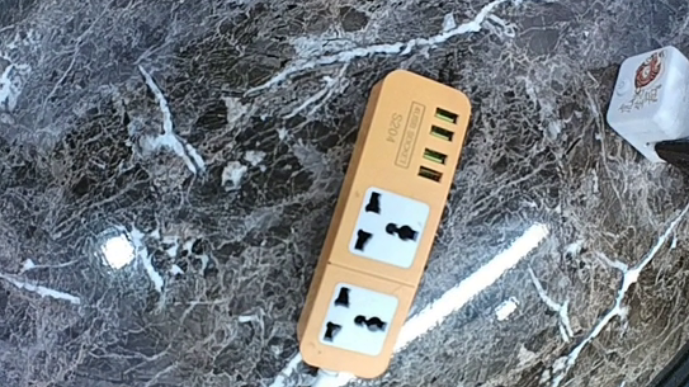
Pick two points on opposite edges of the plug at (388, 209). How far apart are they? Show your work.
Actual size ≈ 15.7 cm
Edges: (338, 371), (429, 80)
Apparent size = √((429 - 338)² + (371 - 80)²) = 305 px
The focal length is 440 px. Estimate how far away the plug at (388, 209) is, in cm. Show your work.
Depth = focal length × actual size / apparent size = 440 × 15.7 / 305 = 22.6 cm
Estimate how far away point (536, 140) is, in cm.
24.6
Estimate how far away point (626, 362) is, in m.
0.26
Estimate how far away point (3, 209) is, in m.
0.23
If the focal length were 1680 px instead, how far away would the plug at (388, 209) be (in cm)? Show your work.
Depth = focal length × actual size / apparent size = 1680 × 15.7 / 305 = 86.5 cm
